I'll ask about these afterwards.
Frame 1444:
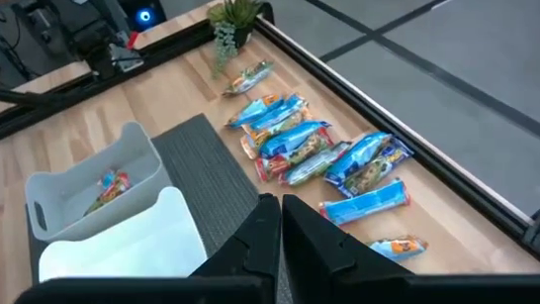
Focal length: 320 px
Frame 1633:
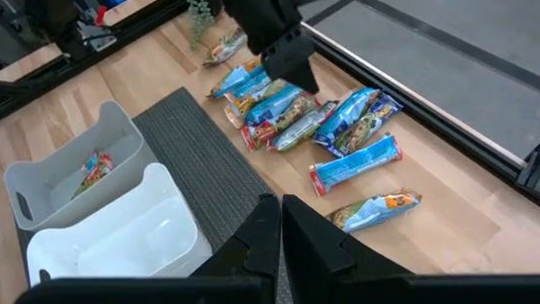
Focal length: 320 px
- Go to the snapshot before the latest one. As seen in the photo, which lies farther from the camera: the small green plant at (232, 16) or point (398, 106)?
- point (398, 106)
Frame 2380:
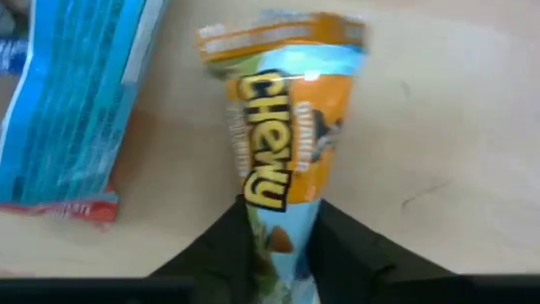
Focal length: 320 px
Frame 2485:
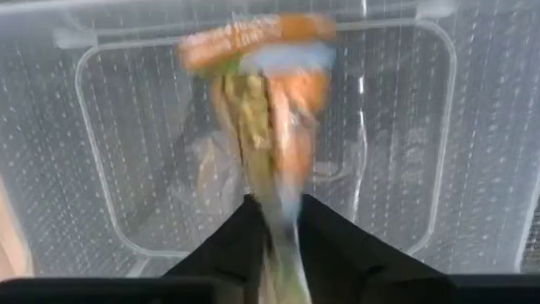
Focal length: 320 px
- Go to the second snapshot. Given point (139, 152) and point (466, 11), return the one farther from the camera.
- point (466, 11)
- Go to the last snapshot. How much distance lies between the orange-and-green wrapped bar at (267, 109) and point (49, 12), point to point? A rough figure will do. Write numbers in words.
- one hundred twenty-two millimetres
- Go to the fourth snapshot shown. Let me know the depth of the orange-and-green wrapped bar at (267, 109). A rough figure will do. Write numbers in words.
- one hundred three millimetres
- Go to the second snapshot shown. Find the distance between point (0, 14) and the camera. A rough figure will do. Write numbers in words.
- two thousand fifty-five millimetres
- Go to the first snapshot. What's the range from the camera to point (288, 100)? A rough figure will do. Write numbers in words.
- six hundred five millimetres
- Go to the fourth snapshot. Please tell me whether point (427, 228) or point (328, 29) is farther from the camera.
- point (427, 228)
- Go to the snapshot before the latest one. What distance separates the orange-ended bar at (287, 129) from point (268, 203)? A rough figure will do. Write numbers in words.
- nineteen millimetres
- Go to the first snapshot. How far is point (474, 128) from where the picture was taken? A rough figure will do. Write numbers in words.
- one thousand five hundred fifty-seven millimetres
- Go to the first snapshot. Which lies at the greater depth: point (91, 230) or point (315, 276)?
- point (91, 230)
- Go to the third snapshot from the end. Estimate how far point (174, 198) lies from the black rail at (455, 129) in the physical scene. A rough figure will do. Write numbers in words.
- four hundred four millimetres
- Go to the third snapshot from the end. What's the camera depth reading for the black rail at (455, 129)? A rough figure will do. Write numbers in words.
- four hundred forty-nine millimetres
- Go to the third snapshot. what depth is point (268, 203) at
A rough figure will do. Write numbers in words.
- seventy-eight millimetres
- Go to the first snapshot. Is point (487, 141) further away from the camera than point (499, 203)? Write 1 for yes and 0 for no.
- 1
